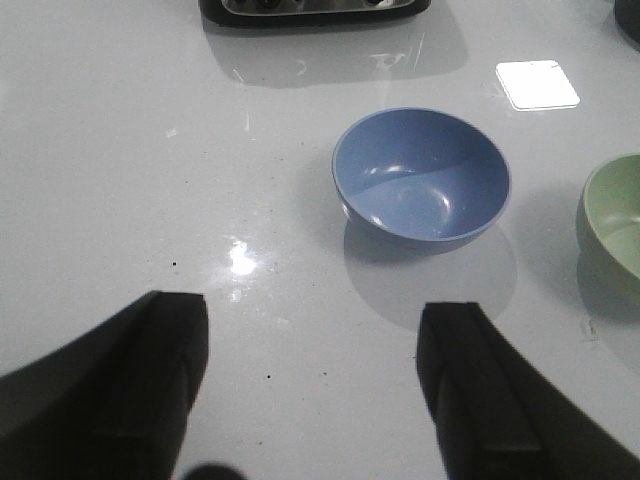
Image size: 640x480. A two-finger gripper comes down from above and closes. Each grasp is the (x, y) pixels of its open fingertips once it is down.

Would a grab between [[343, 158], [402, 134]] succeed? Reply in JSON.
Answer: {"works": false, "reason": "too_narrow"}

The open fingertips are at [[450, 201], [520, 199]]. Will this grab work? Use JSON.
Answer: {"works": true}

